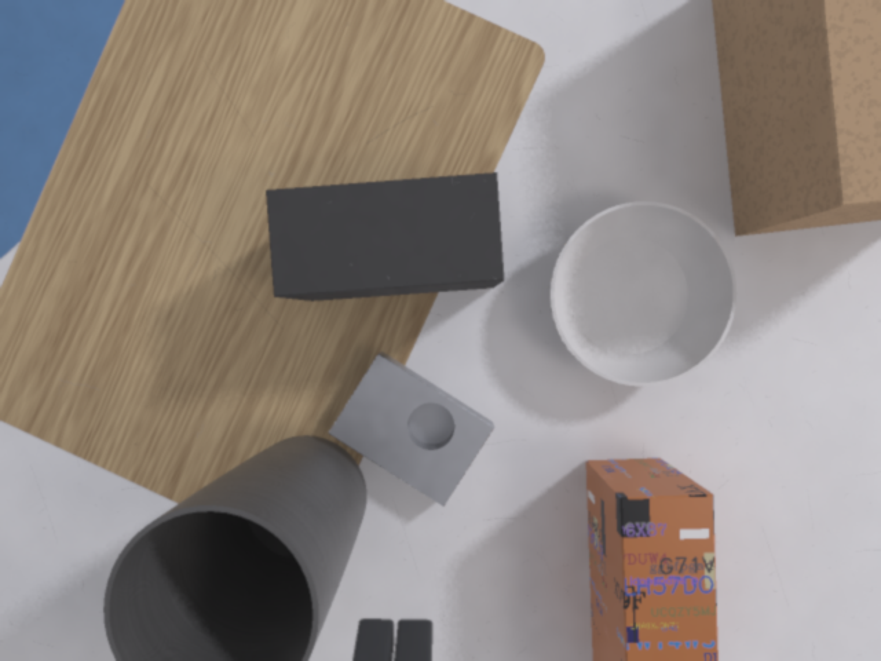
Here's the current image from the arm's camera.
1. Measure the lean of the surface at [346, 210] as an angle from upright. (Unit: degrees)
90
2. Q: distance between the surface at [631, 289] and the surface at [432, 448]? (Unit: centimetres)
14
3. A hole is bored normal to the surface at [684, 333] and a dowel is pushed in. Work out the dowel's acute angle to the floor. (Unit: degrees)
47
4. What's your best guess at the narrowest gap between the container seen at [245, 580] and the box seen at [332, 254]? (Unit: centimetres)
8
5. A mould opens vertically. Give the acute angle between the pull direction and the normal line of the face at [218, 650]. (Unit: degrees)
90
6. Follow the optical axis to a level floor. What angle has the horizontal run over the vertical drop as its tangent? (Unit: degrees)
2
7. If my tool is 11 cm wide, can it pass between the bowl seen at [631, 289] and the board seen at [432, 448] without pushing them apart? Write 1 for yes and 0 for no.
0
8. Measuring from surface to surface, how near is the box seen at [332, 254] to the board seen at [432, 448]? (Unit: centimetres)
3
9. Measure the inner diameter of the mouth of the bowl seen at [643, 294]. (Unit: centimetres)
9
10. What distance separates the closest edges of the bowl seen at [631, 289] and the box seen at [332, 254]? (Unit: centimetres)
3
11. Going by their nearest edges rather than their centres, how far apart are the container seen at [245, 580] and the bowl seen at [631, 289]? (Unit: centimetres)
13
